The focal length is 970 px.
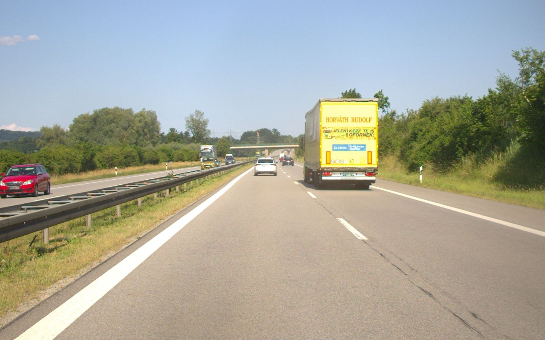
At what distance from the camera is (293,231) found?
1909 centimetres

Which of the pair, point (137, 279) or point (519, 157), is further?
point (519, 157)

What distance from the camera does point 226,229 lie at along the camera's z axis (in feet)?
64.2

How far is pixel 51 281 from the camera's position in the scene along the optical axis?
11295mm

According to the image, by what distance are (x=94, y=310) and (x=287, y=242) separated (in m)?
7.64

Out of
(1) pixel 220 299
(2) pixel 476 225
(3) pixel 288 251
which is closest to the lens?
(1) pixel 220 299

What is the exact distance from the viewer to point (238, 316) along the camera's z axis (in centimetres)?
906

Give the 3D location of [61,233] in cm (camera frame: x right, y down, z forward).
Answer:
(-379, 121, 1762)

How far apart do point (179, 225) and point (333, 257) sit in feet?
21.8

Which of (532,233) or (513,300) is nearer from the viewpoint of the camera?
(513,300)

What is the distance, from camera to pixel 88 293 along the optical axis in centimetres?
1054

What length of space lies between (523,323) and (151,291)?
4069 millimetres

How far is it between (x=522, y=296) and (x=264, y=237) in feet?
25.7

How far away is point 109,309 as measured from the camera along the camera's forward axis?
9552 millimetres

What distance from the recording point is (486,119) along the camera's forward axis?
186 ft

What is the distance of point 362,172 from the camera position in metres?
41.9

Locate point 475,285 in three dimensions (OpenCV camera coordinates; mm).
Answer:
(2383, 1383, 11337)

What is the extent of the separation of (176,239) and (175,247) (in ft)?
4.45

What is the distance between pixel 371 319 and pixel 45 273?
467 centimetres

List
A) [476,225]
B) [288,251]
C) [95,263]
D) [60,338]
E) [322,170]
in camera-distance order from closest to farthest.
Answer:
[60,338], [95,263], [288,251], [476,225], [322,170]

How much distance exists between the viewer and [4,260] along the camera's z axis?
13164 millimetres

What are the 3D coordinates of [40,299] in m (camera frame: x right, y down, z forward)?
(-2.43, 1.39, 10.26)

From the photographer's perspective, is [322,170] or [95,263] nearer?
[95,263]
